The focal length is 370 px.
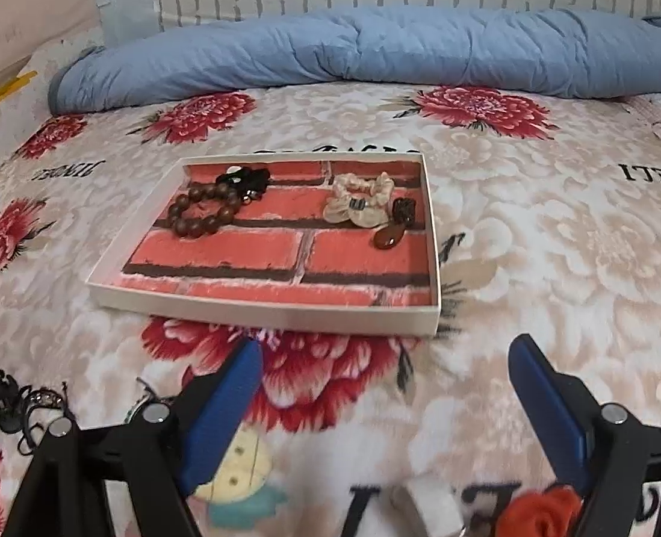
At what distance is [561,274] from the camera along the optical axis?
0.977 feet

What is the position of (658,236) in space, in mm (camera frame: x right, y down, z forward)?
(380, -28, 308)

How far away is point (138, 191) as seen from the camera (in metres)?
0.486

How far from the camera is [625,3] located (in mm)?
692

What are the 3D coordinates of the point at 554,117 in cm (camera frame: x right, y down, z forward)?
(41.5, -28.0, 56.1)

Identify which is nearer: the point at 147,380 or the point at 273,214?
the point at 147,380

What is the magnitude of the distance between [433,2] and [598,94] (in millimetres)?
608

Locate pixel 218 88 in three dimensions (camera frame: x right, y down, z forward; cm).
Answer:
(-28.0, -41.9, 78.5)

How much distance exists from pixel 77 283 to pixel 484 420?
428 mm

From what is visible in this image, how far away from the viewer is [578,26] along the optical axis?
1.878 feet

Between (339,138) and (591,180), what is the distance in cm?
37.2

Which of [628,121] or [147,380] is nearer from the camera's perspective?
[147,380]

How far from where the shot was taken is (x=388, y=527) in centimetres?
18.2

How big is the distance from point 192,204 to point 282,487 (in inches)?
13.68

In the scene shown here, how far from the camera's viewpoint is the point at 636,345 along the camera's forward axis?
22.7 centimetres

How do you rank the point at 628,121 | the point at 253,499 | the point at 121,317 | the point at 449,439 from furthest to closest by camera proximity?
the point at 628,121 > the point at 121,317 > the point at 449,439 > the point at 253,499

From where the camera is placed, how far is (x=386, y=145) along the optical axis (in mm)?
504

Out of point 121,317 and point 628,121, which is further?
point 628,121

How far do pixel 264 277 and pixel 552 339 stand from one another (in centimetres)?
25.6

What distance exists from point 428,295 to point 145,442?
0.269 metres

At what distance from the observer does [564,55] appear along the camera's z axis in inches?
22.79

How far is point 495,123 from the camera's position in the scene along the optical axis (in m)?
0.538

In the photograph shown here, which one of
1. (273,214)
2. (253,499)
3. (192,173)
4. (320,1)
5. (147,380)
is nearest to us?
(253,499)
